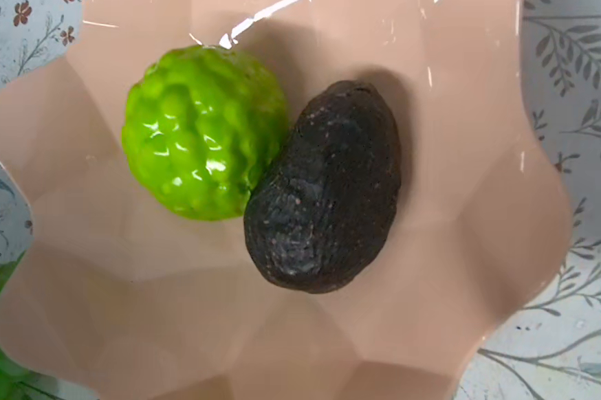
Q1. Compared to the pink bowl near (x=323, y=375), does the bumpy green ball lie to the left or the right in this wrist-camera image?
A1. left

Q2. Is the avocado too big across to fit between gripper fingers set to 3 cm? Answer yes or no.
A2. yes

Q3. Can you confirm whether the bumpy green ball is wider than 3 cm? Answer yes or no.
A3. yes

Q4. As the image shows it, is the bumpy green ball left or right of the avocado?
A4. left

